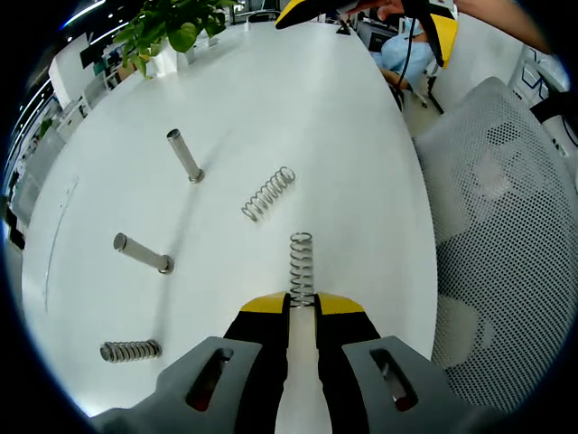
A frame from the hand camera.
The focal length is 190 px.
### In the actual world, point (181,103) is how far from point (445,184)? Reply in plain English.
Estimated: 15.8in.

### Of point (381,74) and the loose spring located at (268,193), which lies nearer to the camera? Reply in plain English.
The loose spring located at (268,193) is closer to the camera.

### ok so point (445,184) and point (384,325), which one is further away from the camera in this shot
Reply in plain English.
Point (445,184) is the farther one.

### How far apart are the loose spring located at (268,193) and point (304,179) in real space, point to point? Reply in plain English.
roughly 1.4in

